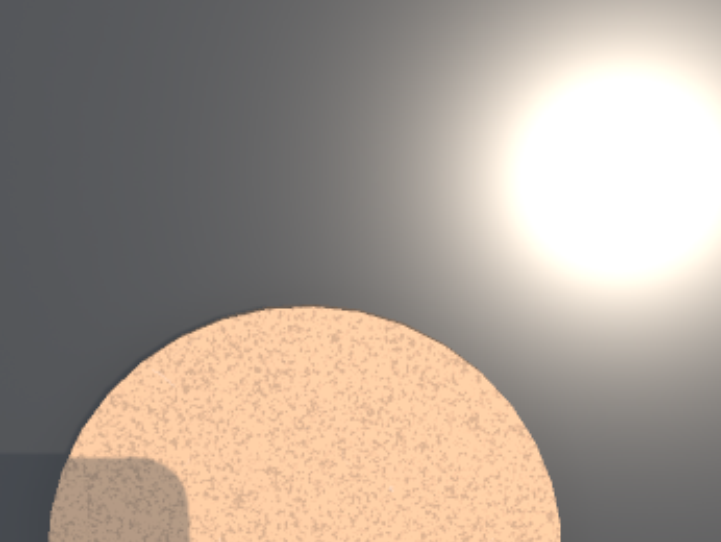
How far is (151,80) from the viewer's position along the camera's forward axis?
199 millimetres

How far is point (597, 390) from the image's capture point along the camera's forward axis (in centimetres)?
20.9

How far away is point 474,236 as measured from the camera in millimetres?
204

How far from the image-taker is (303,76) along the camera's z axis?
0.200m

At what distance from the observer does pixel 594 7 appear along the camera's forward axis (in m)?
0.201

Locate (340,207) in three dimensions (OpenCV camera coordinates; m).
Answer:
(-0.004, -0.012, 0.203)

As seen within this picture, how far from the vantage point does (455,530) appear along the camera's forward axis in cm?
20.6

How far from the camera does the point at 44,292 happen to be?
20.2 cm

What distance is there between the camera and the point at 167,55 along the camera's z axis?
0.651 feet

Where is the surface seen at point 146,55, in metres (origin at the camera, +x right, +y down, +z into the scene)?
(-0.040, -0.041, 0.198)

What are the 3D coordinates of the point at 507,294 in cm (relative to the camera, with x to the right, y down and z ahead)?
(2.9, 0.5, 20.6)

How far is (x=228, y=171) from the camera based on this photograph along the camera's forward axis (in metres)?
0.201
